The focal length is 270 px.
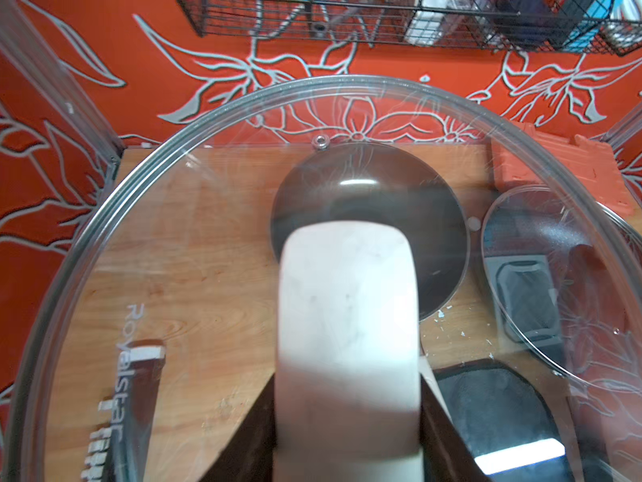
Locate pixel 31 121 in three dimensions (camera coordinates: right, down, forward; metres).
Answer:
(-0.424, -0.166, 0.438)

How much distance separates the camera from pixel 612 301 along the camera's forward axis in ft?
0.428

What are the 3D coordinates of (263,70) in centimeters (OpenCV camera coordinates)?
(-9.9, -28.0, 47.7)

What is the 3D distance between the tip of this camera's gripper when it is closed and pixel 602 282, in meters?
0.152

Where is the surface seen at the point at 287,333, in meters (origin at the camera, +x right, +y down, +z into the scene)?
(-0.009, 0.024, 0.076)

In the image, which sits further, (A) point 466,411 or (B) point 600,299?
(A) point 466,411

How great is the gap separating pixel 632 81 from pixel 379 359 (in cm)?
86.9

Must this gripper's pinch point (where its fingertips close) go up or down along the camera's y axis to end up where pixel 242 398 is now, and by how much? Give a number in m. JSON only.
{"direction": "down", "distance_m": 0.153}

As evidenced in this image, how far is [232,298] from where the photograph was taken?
44.6 cm

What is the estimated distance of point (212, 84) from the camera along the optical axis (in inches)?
19.41

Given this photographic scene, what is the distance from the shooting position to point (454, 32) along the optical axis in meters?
0.304

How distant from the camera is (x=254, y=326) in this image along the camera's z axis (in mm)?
427

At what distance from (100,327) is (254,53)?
0.459m

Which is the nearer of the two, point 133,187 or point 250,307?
point 133,187

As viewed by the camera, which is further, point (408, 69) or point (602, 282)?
point (408, 69)

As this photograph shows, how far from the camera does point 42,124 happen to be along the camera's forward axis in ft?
1.483

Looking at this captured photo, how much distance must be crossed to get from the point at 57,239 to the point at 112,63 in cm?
27.6

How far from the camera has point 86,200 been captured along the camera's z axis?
1.748ft

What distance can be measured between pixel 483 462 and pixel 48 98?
0.796m

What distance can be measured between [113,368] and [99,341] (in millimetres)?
47

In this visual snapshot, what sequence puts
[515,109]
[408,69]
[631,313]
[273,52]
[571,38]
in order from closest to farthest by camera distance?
[631,313] < [571,38] < [273,52] < [408,69] < [515,109]

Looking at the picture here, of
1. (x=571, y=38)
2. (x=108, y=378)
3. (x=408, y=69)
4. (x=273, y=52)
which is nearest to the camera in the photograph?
(x=571, y=38)

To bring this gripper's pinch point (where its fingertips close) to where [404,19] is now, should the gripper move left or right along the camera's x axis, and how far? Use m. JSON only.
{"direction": "right", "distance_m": 0.082}

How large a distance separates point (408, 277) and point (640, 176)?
0.944m

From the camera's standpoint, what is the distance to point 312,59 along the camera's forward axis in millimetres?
464

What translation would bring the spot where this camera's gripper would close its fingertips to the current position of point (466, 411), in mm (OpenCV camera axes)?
(201, 182, 278)

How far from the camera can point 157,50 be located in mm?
441
